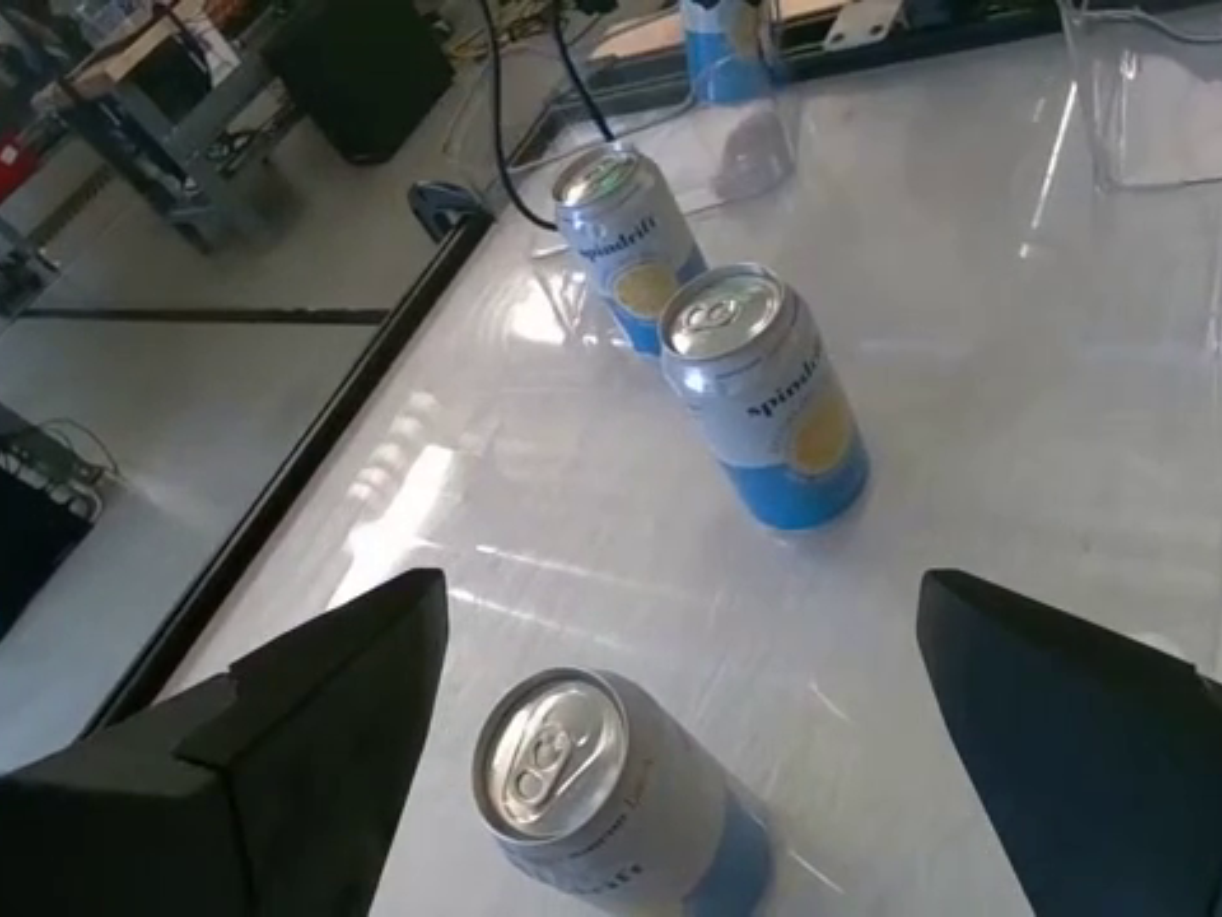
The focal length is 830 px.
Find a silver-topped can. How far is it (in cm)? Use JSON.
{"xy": [622, 225], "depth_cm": 44.8}
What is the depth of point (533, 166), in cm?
77.3
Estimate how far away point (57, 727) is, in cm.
200.8
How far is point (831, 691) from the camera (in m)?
0.349
